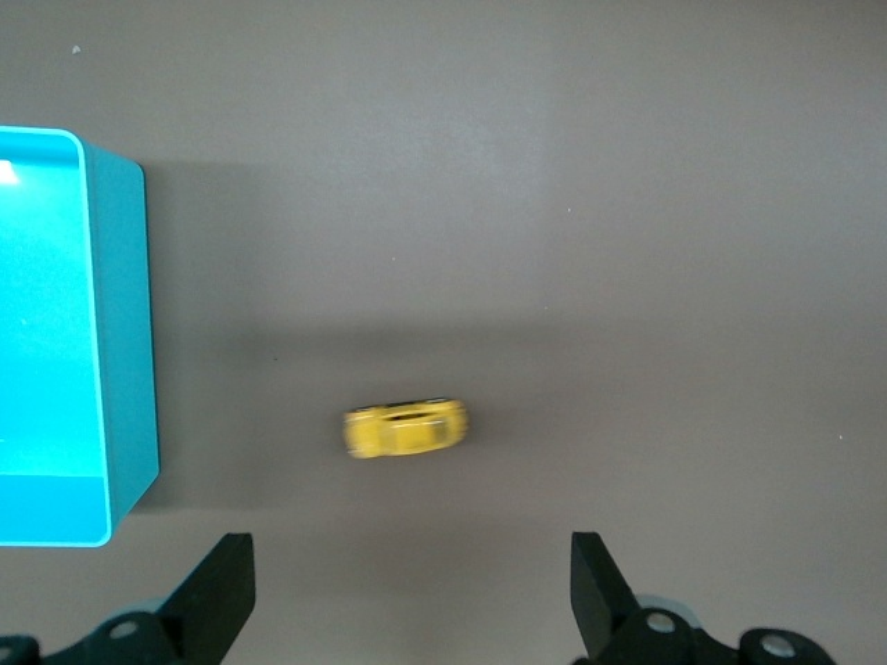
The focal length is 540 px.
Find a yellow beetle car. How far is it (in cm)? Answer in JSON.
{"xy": [405, 428], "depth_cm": 47.8}
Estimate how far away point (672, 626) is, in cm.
10.1
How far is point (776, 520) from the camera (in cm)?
56.8
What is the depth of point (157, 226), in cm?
47.4
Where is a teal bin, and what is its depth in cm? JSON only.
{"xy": [78, 414], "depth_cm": 51.0}
